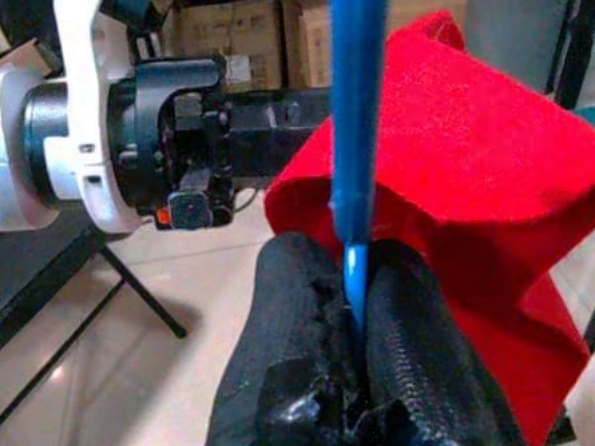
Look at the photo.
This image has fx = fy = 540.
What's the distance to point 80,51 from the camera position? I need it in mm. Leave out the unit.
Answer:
162
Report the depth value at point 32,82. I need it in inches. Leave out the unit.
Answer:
7
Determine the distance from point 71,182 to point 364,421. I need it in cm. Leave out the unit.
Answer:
14
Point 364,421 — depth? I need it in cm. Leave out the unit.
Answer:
6
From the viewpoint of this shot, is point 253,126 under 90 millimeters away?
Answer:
no
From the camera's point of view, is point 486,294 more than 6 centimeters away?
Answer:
yes
